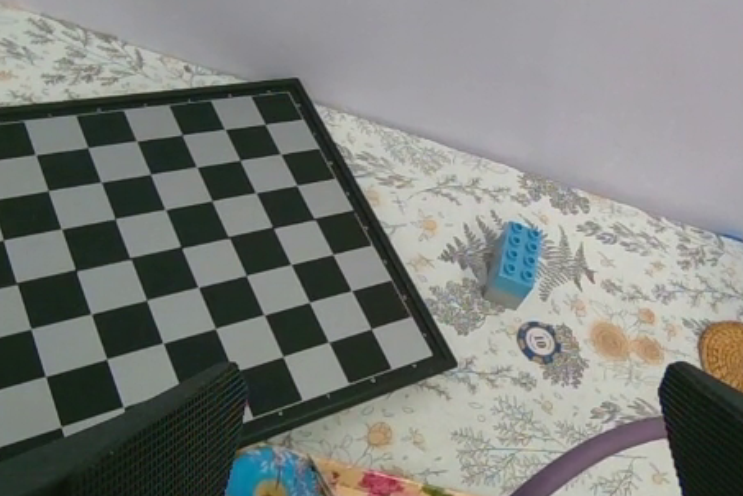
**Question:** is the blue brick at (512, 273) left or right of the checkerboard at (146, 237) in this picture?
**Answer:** Right

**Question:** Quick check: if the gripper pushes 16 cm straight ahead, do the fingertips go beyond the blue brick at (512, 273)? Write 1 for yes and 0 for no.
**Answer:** 0

